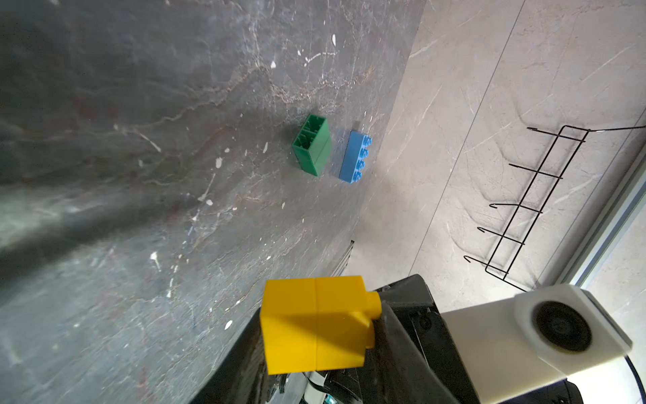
<question>gripper aperture needed for the yellow lego (cm)? Leave out the unit.</question>
<answer>4.1</answer>
<question>Hey, which is nearer the camera, the green brick or the yellow lego?</question>
<answer>yellow lego</answer>
<question>Judging from the image, how far is the green brick near (312, 145) from the yellow lego near (316, 325) (cm)? Leave out the unit.</question>
<answer>11.9</answer>
